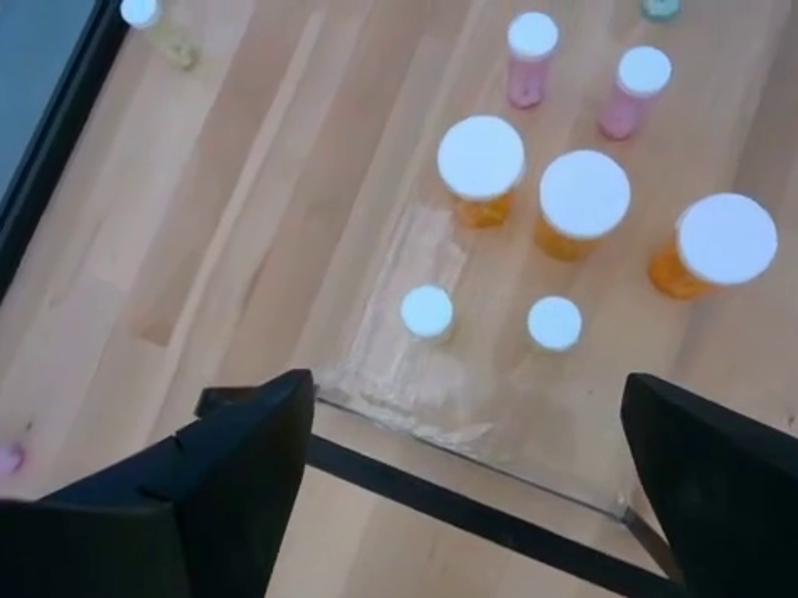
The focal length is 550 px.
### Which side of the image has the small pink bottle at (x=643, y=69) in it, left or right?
right

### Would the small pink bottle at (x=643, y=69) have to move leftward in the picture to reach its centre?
yes

